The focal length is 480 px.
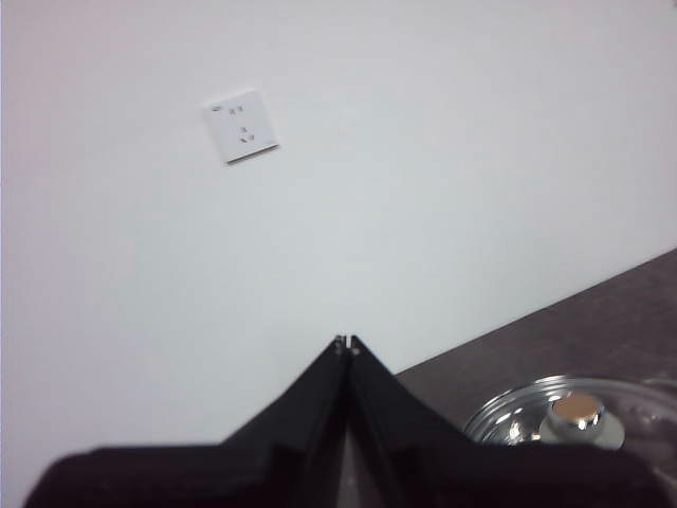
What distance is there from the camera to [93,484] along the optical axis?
2.06 inches

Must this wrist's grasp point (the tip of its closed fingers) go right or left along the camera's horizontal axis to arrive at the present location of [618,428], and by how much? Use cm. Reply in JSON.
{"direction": "right", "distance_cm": 23.6}

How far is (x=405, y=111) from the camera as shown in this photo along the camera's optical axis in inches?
31.44

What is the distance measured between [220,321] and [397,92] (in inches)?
18.98

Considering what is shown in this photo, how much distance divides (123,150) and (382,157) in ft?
1.320

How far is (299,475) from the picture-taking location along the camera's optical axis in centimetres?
7.1

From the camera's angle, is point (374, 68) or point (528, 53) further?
point (528, 53)

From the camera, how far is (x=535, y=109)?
85.0cm

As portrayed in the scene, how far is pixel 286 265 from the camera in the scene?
0.821 m

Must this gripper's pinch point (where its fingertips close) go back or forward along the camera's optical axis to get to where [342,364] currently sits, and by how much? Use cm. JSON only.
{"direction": "back", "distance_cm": 2.2}

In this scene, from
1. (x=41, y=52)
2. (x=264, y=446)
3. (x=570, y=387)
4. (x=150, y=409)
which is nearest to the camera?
(x=264, y=446)

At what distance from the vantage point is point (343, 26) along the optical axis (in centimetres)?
73.9

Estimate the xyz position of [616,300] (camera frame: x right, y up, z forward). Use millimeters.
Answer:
(502, -84, 899)

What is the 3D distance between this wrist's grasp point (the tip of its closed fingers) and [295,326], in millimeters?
738

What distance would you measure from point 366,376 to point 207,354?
0.775 meters

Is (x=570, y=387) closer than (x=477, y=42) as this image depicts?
Yes

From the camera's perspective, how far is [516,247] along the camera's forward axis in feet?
3.048

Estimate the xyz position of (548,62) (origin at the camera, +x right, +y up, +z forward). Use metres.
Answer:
(0.349, 0.332, 0.834)

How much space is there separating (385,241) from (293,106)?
278mm

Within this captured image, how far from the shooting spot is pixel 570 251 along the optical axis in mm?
965

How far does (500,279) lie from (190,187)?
59.9 cm

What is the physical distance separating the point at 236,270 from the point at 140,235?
0.514ft

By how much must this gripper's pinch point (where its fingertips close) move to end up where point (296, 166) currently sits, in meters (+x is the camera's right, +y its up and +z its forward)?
(-0.081, 0.170, 0.648)

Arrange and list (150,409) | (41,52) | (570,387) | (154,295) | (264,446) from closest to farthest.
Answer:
(264,446) < (570,387) < (41,52) < (154,295) < (150,409)

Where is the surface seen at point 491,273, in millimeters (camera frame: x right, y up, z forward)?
(281, -37, 933)

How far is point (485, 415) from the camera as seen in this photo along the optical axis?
1.755 ft

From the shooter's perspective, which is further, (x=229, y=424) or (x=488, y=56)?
(x=229, y=424)
